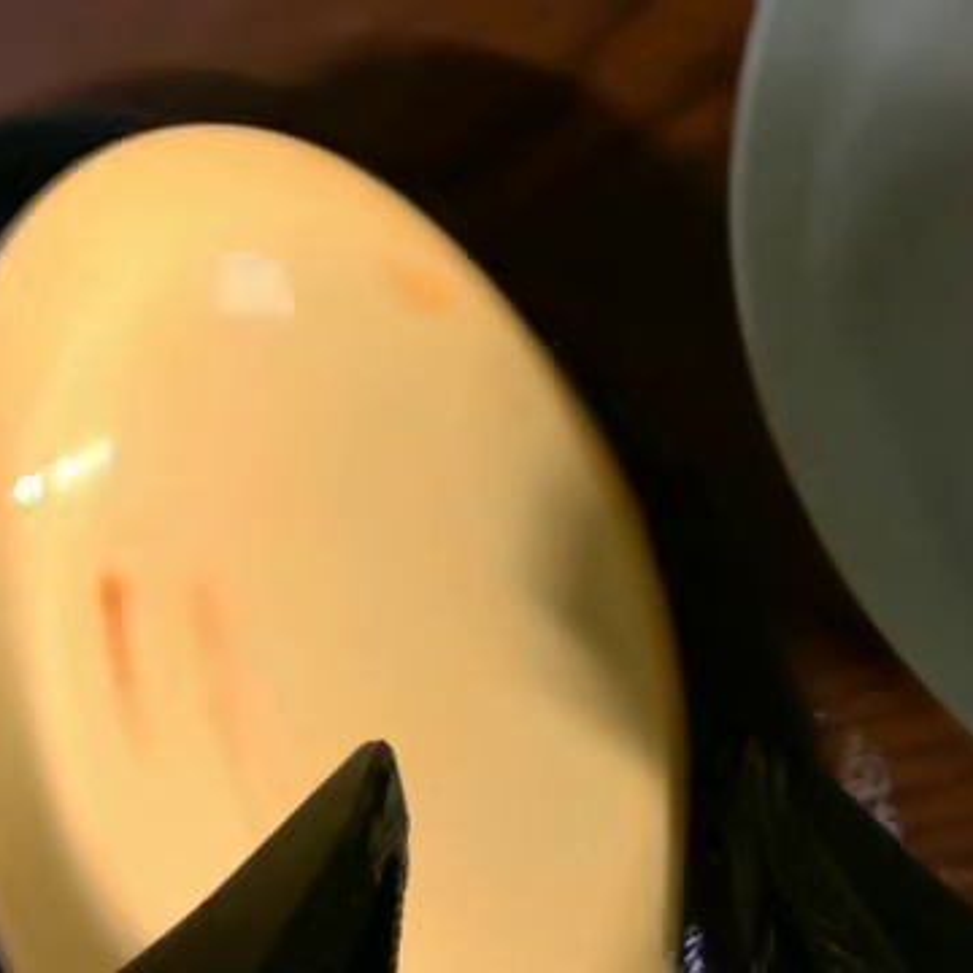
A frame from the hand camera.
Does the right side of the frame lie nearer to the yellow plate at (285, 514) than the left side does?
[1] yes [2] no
2
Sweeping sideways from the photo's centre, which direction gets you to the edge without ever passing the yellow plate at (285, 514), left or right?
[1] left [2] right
2
